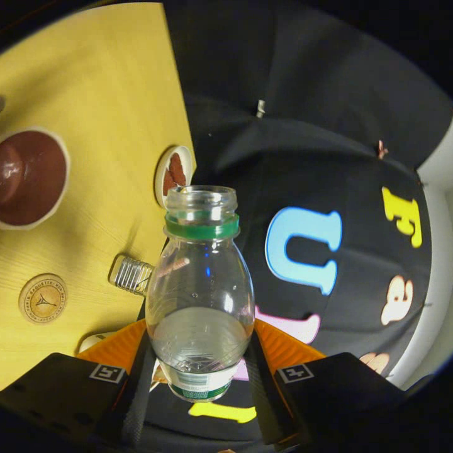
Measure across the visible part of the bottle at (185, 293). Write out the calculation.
True size ≈ 5.4 cm
Edges: (147, 293), (253, 293)
Size in the image = 253 - 147 = 106 px
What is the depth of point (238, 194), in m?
0.721
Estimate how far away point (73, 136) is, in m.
0.229
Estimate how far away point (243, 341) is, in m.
0.096
